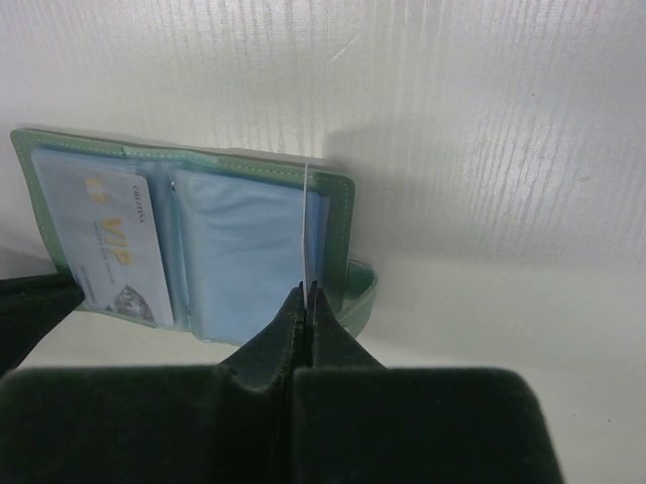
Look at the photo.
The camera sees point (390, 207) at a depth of 0.166 meters.
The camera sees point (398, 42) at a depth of 0.136 meters.
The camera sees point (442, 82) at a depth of 0.140 meters.
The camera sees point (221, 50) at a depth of 0.149 meters.
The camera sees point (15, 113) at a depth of 0.178 meters.
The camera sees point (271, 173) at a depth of 0.164 meters.
